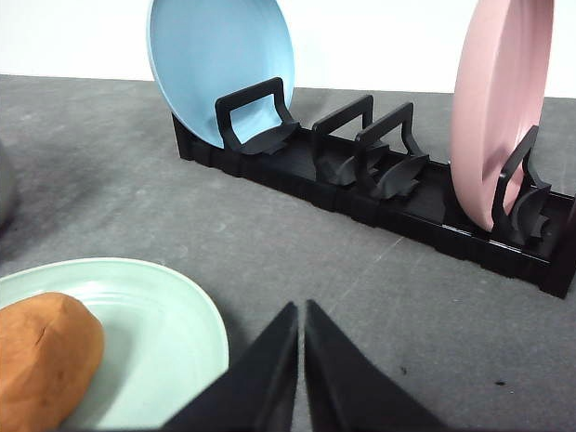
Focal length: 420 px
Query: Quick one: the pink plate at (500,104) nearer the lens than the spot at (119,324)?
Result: no
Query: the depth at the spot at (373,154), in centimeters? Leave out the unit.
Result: 42.3
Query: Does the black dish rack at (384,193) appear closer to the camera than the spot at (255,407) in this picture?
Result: no
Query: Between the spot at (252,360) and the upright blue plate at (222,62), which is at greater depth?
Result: upright blue plate at (222,62)
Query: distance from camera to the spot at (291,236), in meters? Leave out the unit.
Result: 0.358
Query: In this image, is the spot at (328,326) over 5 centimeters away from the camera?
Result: yes
